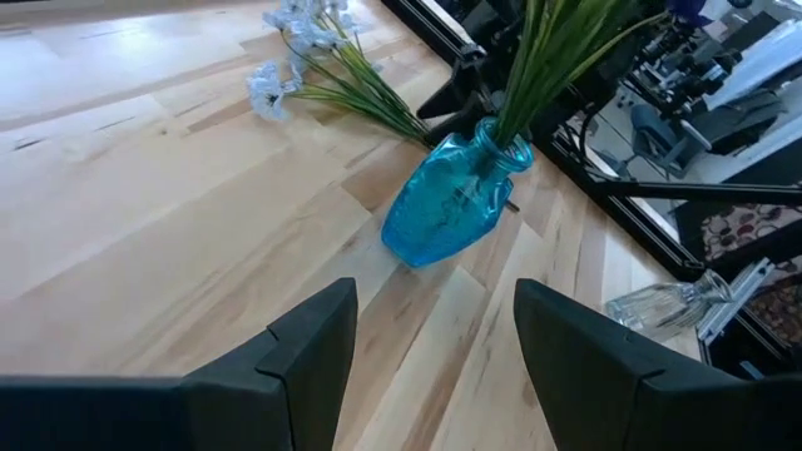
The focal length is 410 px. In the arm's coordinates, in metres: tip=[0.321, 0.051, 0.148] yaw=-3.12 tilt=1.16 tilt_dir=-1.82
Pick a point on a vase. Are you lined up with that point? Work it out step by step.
Vase: at (453, 198)
Going straight down, the gripper lands at: (262, 442)
Gap right in the picture ≈ 0.073 m
Gap up in the picture ≈ 0.147 m
Picture right, in the arm's axes = (cos(yaw), sin(yaw)) = (cos(-3.12), sin(-3.12)) = (-1.000, -0.022)
Picture up, in the arm's axes = (-sin(yaw), cos(yaw)) = (0.022, -1.000)
Move = gap right * picture right + gap up * picture up = 0.073 * (-1.000, -0.022) + 0.147 * (0.022, -1.000) = (-0.070, -0.149) m
Goal = tip + move = (0.321, 0.051) + (-0.070, -0.149) = (0.251, -0.098) m
Length of the move = sqrt((-0.070)^2 + (-0.149)^2) = 0.165 m
Lined up (within 0.02 m)? 0.165 >= 0.02, so no
